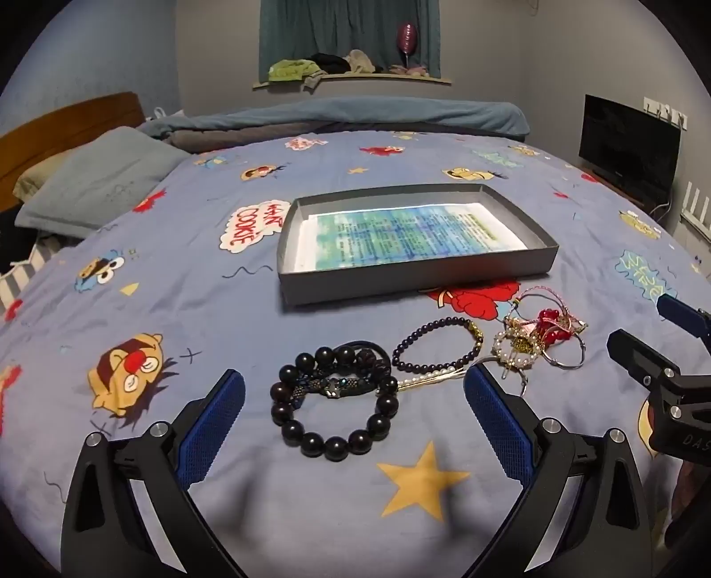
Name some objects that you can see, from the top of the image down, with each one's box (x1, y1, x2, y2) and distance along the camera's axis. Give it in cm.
1. green cloth: [268, 60, 321, 82]; 152.9 cm
2. blue blanket: [139, 96, 530, 138]; 92.7 cm
3. colorful printed paper: [296, 203, 526, 271]; 33.1 cm
4. black beaded bracelet: [391, 317, 483, 375]; 18.6 cm
5. black beaded bracelet: [270, 341, 399, 462]; 19.1 cm

